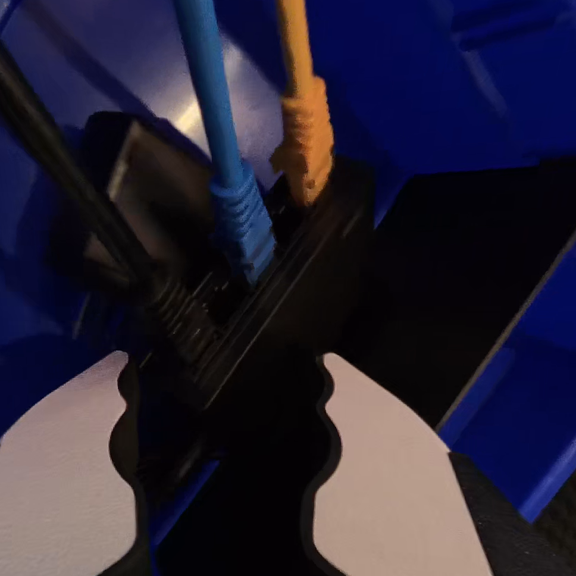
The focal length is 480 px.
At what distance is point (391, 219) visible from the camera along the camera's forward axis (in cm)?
19.7

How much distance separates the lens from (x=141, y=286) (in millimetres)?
98

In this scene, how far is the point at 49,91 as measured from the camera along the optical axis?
14.0 centimetres

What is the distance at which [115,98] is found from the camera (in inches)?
5.89

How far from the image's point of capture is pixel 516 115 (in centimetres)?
15.5

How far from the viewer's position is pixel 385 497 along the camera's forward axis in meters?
0.078

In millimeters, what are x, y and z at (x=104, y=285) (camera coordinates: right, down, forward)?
(-49, 1, 122)

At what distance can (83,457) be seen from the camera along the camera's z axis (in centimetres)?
8.0

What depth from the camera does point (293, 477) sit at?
14.9 cm

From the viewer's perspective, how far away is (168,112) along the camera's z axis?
6.23 inches
